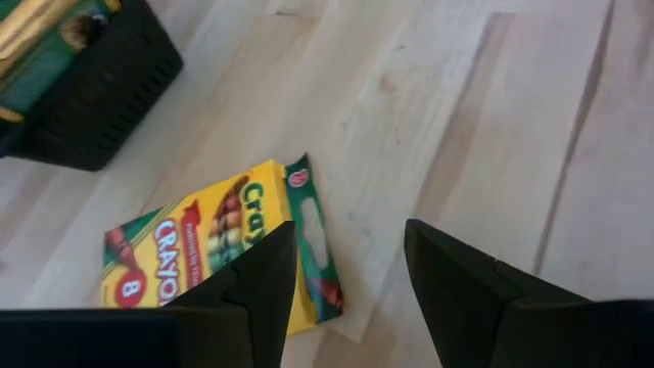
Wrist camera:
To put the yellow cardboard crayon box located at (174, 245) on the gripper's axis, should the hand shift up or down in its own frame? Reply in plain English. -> The gripper should go down.
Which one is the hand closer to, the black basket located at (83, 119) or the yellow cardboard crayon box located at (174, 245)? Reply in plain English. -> The yellow cardboard crayon box — that one's closer.
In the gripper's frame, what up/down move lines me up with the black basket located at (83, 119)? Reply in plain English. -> Go 27 mm up.
